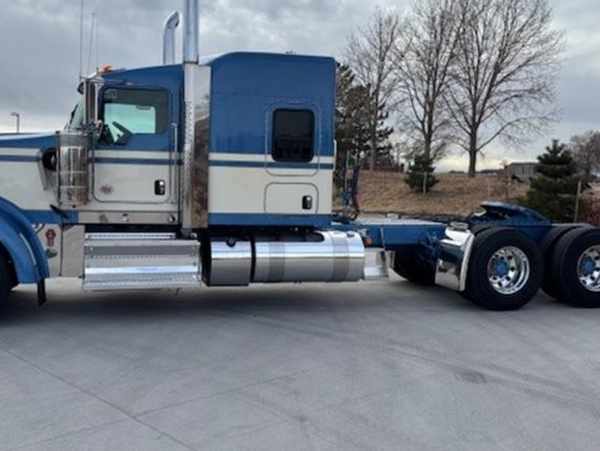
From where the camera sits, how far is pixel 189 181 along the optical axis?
7.52 metres

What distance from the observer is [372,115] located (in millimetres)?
41230

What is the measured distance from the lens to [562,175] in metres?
19.8

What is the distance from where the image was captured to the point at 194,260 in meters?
7.55

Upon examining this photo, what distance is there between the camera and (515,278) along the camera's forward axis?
8591 millimetres

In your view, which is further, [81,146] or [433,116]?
[433,116]

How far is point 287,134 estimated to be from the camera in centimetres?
783

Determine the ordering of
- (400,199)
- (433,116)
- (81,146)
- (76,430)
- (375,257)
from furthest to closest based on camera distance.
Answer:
(433,116), (400,199), (375,257), (81,146), (76,430)

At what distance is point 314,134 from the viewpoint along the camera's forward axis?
25.8 feet

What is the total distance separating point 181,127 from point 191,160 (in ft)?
1.36

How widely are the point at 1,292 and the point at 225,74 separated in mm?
3458

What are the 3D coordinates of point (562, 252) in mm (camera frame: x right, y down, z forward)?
(3392, 348, 8685)

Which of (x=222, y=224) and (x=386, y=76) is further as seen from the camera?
(x=386, y=76)

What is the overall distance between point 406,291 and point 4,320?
548 cm

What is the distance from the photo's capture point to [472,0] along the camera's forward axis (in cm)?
3733

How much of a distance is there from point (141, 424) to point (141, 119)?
412 centimetres

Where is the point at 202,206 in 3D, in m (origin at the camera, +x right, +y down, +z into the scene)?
(-1.15, -0.22, 7.61)

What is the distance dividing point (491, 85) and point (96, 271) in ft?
111

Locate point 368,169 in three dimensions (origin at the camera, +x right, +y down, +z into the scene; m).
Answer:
(4.56, -3.75, 43.98)

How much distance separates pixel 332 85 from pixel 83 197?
3.24m

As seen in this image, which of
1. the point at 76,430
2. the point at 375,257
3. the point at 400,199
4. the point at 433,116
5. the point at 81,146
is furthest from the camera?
the point at 433,116

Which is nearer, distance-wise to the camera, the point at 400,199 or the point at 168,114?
the point at 168,114

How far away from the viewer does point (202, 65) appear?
7515 millimetres
